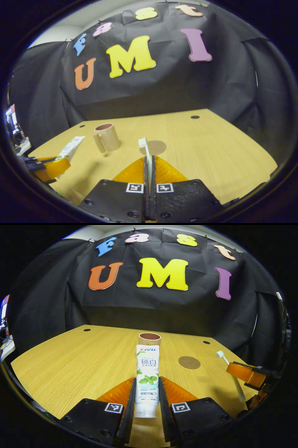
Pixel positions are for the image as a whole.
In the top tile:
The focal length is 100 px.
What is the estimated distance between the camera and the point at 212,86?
53.2 centimetres

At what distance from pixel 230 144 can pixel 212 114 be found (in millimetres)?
326

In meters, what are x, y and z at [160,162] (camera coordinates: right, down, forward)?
(0.015, 0.078, 0.118)

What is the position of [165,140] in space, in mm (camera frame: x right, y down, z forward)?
(63, 128, 366)

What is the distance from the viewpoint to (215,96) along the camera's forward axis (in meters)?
0.55

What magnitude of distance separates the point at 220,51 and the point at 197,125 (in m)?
0.56

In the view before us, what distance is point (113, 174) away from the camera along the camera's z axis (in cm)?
21.1

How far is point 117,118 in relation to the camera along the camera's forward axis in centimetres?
78.5

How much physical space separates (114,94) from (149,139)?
1.673 ft

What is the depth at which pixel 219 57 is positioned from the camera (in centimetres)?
40.7

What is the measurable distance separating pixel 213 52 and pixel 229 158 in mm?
635

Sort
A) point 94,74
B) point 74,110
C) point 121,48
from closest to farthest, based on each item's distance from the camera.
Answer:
point 121,48 < point 94,74 < point 74,110

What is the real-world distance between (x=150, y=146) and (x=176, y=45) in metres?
0.65

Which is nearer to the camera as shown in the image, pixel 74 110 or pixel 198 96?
pixel 198 96

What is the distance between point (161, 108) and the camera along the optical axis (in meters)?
0.70

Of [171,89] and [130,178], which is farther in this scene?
[171,89]

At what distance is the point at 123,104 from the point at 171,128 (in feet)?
1.41

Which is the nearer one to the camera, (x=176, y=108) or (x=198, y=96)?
(x=198, y=96)

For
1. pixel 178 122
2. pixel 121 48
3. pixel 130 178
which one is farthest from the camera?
pixel 121 48

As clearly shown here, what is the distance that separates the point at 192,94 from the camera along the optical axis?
1.986 feet

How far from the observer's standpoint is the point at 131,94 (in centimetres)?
68.6

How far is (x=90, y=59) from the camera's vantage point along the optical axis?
68.9cm

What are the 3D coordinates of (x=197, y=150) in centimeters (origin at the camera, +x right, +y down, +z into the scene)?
(15.3, 13.9, 26.4)
